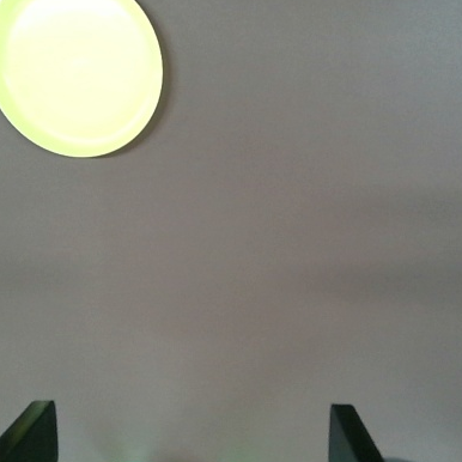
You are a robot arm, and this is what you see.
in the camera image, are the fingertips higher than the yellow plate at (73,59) no
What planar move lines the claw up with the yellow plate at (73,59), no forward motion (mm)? left by 152 mm; up by 221 mm
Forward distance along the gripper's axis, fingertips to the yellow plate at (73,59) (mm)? approximately 356 mm
